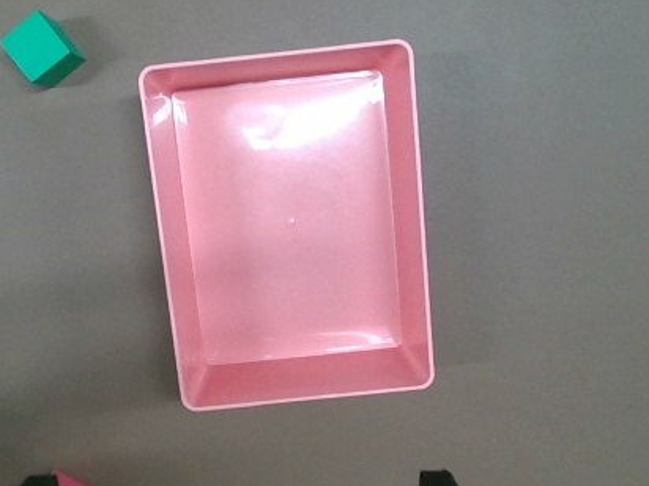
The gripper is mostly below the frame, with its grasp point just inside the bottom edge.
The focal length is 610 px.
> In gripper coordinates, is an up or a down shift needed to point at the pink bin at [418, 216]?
up
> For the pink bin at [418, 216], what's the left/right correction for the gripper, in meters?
0.142m to the right
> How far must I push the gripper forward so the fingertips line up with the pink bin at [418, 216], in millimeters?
about 410mm
